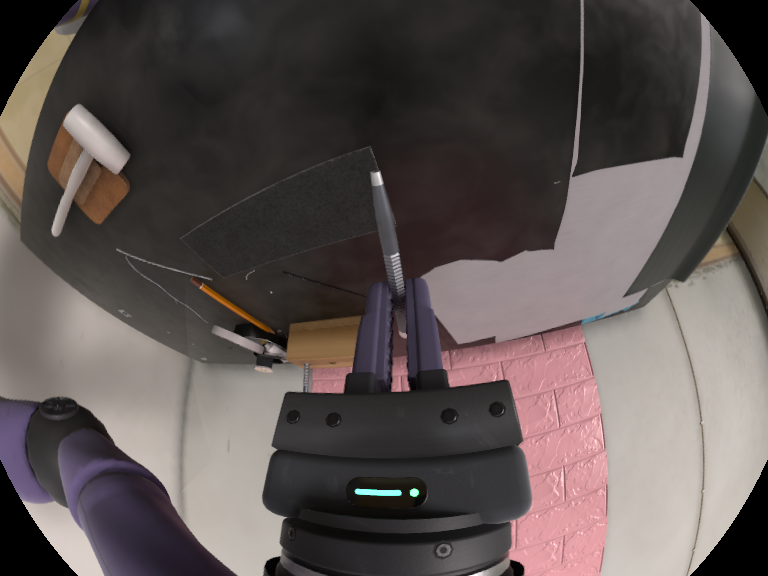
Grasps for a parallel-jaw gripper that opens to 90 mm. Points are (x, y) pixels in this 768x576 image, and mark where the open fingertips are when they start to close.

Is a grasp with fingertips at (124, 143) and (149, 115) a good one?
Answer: No

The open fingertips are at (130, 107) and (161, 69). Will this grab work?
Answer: No

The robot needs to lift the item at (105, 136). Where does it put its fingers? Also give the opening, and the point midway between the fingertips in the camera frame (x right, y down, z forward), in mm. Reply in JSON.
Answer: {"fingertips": [[82, 90], [132, 170]], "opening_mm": 83, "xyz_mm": [-190, -107, 70]}

